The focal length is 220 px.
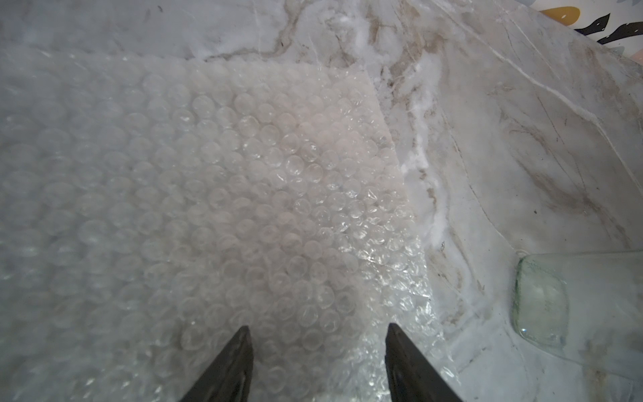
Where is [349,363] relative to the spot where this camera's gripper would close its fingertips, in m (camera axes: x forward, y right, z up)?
(0.014, 0.015, -0.020)

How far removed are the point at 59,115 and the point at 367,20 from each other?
0.187 meters

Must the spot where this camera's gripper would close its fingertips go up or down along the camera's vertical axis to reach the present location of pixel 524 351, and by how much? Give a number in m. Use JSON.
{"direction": "down", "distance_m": 0.035}

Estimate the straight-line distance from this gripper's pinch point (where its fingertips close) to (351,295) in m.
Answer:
0.029

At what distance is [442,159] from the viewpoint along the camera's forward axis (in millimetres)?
159

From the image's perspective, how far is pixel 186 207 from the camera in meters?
0.102

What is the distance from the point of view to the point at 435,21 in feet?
0.631

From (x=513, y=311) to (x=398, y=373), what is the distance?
0.123 metres

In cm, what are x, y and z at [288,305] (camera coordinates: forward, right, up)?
(10.6, -1.4, -4.3)

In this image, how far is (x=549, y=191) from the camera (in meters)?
0.189

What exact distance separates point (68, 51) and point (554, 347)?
1.044 feet

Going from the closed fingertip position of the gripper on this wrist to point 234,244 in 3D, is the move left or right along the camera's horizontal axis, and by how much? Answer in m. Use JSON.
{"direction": "left", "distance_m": 0.039}

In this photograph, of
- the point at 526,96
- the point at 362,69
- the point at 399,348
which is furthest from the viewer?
the point at 526,96

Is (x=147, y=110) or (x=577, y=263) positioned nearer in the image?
(x=147, y=110)

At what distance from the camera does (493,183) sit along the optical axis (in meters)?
0.170

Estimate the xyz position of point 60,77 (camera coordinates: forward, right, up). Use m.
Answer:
(0.098, -0.112, 0.054)

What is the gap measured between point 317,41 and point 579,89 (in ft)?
0.997

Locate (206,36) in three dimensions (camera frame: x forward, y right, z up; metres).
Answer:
(0.123, -0.061, 0.089)

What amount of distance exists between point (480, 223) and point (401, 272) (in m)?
0.076

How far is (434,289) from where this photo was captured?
13.4cm

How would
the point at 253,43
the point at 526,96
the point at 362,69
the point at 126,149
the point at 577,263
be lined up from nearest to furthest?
the point at 126,149, the point at 253,43, the point at 362,69, the point at 577,263, the point at 526,96

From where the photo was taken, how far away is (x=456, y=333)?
132mm

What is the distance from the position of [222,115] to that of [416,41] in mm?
163

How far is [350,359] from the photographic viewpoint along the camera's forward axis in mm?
110

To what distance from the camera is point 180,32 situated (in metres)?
0.119

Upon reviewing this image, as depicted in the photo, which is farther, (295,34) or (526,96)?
(526,96)

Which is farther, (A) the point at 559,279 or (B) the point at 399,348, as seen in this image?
(A) the point at 559,279
